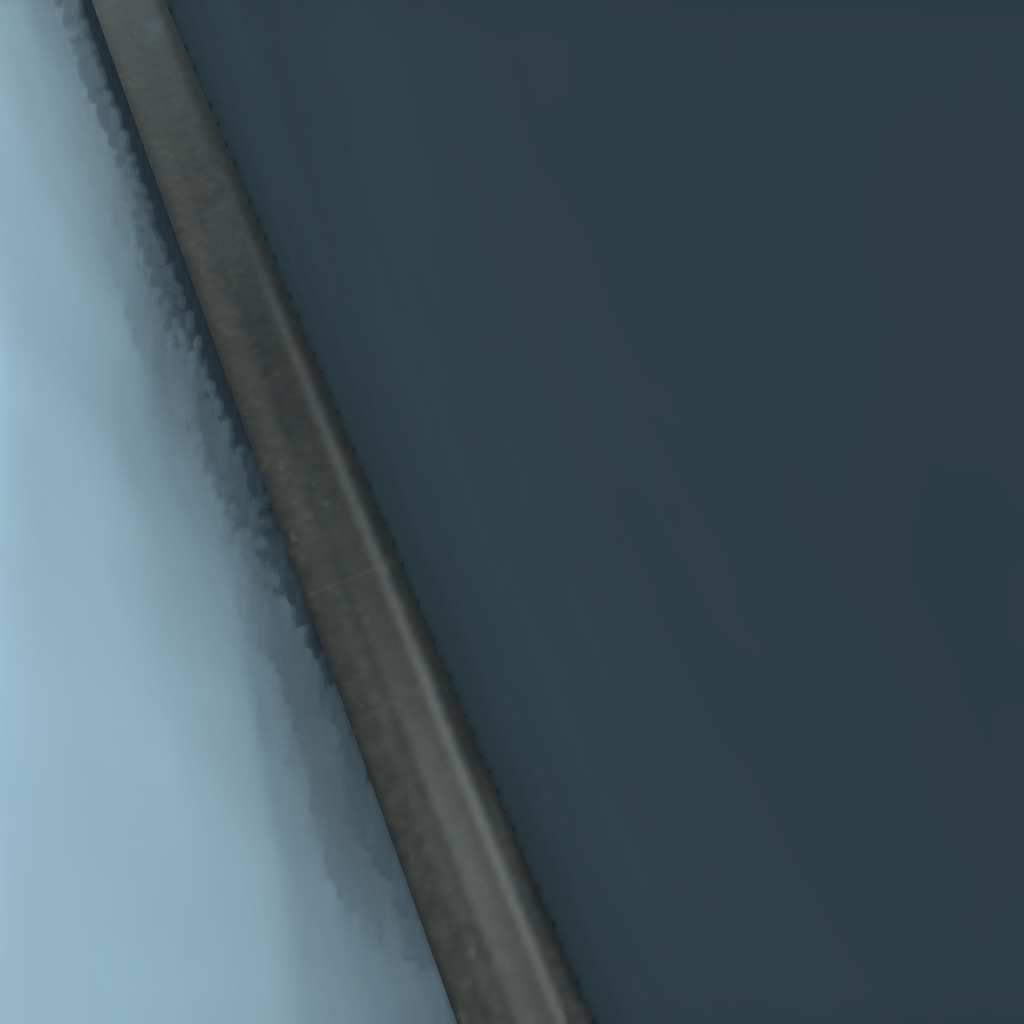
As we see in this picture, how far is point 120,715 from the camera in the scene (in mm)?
337

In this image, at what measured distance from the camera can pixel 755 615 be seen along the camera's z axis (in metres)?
0.185

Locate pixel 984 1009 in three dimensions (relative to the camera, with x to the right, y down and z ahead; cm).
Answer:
(7.5, 7.9, 15.5)

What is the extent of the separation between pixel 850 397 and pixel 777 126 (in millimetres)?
35

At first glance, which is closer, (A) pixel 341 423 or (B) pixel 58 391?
(B) pixel 58 391

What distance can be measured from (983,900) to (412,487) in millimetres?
690

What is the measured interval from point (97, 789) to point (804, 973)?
20.2 centimetres

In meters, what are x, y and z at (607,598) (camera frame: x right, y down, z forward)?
(0.029, 0.026, 0.295)

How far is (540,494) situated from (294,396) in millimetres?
1476

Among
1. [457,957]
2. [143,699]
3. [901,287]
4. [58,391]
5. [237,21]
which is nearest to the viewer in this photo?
[901,287]

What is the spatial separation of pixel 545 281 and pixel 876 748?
0.131 metres

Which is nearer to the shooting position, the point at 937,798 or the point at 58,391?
the point at 937,798

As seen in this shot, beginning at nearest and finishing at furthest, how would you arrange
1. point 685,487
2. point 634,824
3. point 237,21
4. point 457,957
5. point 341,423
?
point 685,487
point 634,824
point 237,21
point 457,957
point 341,423

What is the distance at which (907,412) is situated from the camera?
0.115 metres

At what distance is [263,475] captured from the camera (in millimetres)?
1660

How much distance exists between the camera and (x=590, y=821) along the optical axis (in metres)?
0.527

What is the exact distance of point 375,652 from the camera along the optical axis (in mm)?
1496

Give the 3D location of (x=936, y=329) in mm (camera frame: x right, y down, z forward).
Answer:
(45, -20, 104)

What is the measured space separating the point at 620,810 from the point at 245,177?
1543mm

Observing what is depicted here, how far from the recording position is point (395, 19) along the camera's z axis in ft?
0.907

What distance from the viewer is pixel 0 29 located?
0.684m

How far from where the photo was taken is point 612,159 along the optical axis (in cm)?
16.9

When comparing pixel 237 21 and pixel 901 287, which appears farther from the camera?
pixel 237 21
